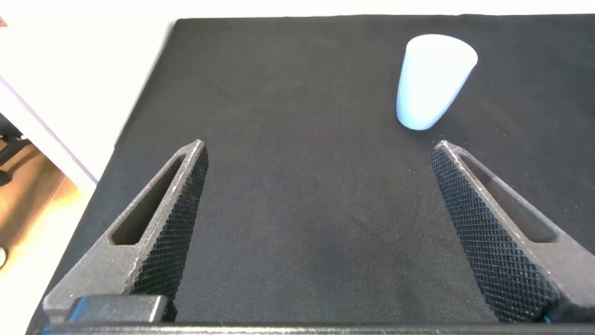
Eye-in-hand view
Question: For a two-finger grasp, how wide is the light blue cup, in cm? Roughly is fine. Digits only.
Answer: 7

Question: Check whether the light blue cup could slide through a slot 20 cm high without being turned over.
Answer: yes

